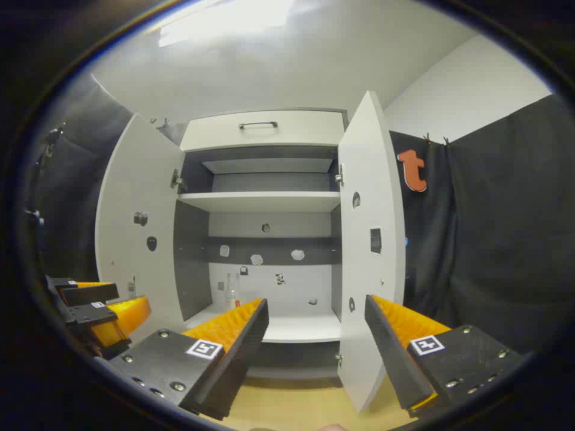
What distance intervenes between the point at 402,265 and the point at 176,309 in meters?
0.590

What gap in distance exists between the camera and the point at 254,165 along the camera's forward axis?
0.688 metres

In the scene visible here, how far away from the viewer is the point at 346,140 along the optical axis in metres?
0.427

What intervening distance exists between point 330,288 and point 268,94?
7.755ft

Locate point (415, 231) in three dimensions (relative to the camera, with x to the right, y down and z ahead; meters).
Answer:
(0.685, 0.099, 0.871)

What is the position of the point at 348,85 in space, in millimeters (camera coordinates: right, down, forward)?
(633, -1720, 1657)

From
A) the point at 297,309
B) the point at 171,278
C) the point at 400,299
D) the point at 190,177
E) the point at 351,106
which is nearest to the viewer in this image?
the point at 400,299

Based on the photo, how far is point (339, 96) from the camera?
6.132ft

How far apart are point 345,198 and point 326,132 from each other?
0.810 ft

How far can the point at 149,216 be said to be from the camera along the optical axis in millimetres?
376

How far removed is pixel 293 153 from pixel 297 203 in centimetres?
18.0

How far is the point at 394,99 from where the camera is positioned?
174.8 cm

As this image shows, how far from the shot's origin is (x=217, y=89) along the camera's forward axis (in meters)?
1.714

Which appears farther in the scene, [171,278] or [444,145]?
[444,145]

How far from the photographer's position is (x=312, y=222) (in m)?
0.763

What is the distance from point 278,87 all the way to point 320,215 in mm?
2002

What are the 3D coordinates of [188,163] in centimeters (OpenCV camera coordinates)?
(-32.3, -18.8, 54.6)

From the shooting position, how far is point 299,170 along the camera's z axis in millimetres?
748

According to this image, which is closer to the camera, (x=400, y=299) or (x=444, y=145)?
(x=400, y=299)

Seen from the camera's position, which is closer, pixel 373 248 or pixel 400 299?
pixel 400 299

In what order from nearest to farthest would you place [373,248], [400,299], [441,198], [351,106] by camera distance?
[400,299], [373,248], [441,198], [351,106]

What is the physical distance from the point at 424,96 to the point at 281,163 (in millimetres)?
1877

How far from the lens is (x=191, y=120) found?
1.742 feet
